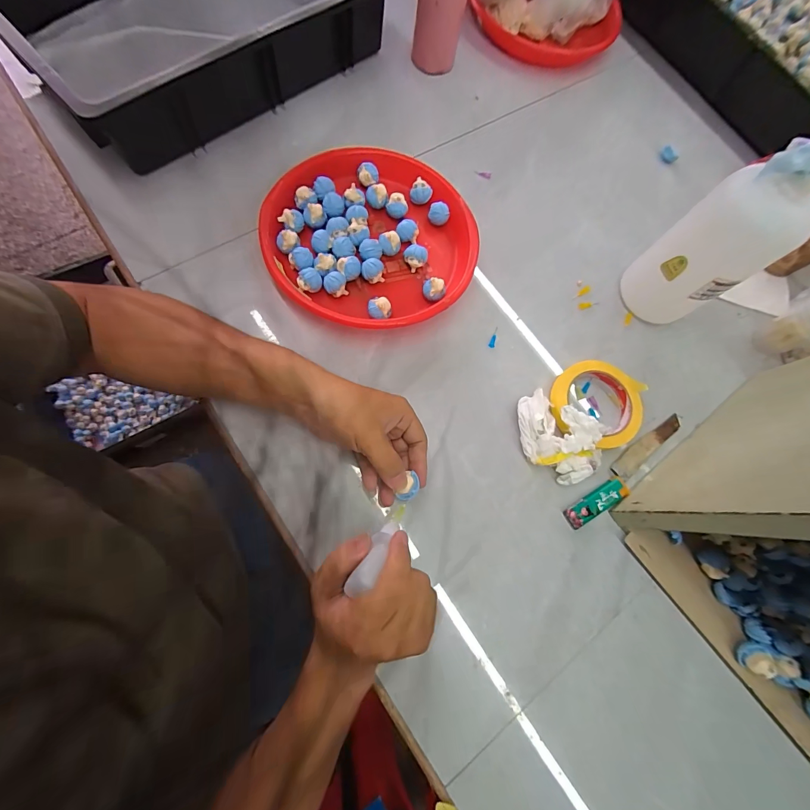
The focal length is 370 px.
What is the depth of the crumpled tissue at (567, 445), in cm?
41.1
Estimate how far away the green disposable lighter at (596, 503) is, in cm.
40.7
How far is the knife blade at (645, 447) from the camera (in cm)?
43.9
